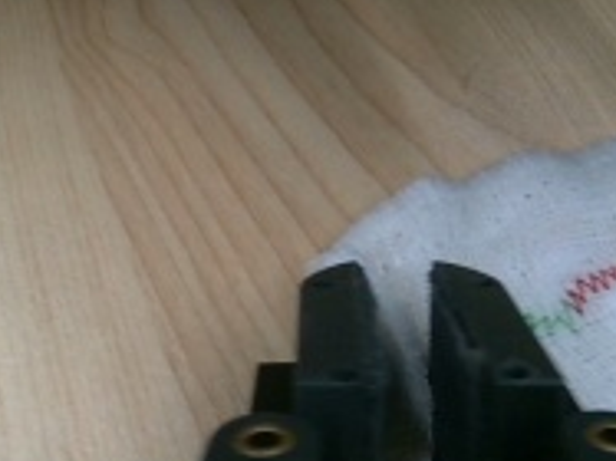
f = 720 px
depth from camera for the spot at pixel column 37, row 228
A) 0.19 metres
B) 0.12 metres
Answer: B)
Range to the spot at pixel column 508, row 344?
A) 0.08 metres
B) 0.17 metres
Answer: A)
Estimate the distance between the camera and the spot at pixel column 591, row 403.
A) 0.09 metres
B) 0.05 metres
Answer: A)
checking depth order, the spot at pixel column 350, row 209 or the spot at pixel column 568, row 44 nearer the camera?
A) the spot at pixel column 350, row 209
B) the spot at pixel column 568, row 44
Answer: A)
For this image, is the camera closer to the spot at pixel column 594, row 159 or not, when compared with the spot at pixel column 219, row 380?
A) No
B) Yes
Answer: A)
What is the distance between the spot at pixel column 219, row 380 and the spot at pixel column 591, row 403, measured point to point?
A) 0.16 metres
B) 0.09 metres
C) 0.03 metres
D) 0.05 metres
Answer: D)
